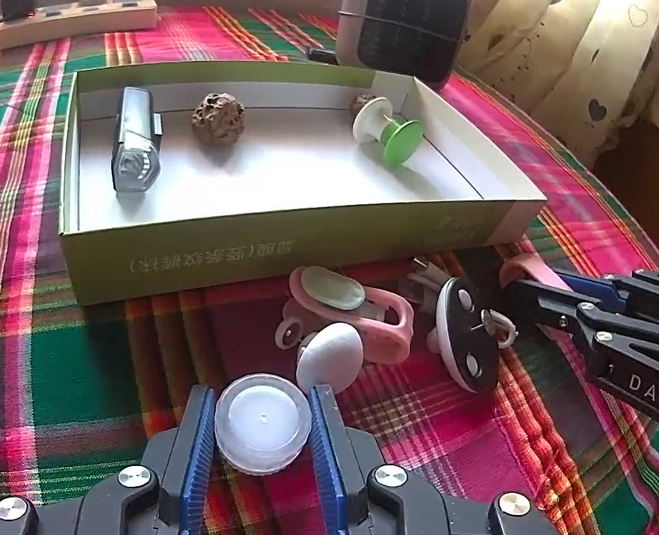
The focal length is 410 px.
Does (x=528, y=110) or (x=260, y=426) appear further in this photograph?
(x=528, y=110)

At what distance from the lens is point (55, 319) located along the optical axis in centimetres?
12.3

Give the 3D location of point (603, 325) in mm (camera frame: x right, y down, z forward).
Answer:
(113, 21, 141)

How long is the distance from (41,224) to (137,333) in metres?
0.075

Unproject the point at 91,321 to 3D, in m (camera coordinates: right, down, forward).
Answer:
(-0.084, 0.018, 0.128)

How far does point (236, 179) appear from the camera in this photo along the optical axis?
19.9 centimetres

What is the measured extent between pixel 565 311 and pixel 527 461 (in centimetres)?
6.6

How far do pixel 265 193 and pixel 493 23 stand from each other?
2.161 ft

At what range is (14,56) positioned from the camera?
0.880 ft

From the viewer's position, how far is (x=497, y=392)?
0.160 meters

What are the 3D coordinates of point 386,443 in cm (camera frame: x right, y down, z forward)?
(2.1, 5.9, 13.1)

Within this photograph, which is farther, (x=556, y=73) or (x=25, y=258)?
(x=556, y=73)

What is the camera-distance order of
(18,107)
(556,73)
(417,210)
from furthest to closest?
(556,73)
(18,107)
(417,210)

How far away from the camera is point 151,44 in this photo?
315 mm

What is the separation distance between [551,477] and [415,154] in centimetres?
21.2

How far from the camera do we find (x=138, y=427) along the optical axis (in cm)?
11.0

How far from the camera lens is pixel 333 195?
8.35 inches

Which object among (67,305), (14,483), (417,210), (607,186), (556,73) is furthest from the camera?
(607,186)

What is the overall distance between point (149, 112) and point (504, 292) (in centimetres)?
19.8

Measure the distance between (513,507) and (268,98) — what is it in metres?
0.257

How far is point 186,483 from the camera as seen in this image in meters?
0.070

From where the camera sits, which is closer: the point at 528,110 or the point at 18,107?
the point at 18,107

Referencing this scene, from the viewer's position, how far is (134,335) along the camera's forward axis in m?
0.130
